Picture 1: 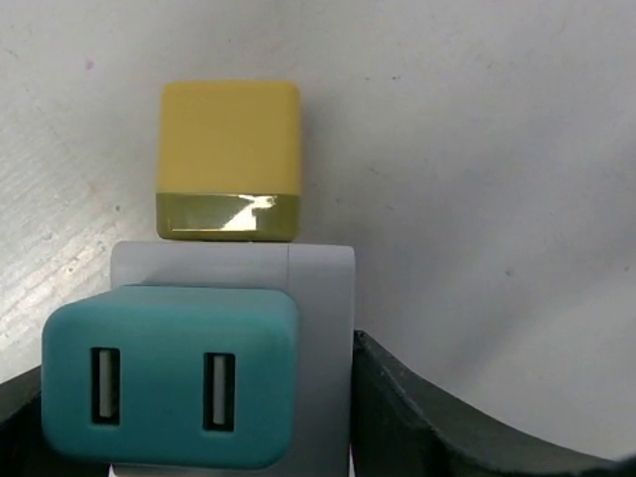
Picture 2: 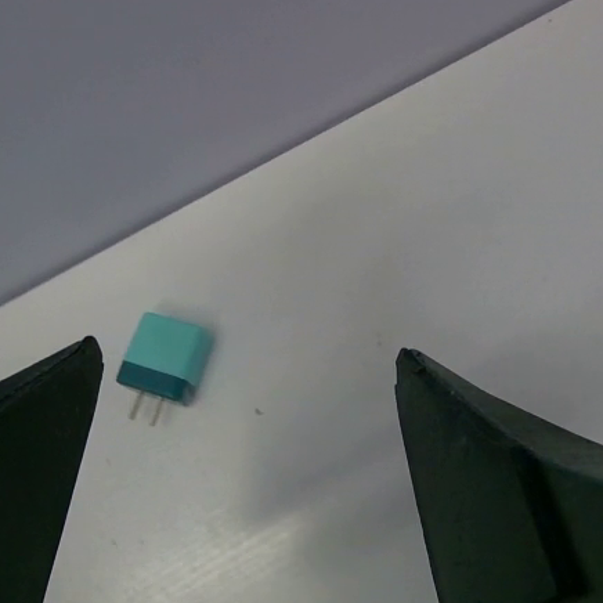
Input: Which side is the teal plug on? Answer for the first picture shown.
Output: left
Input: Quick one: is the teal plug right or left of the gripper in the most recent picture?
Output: left
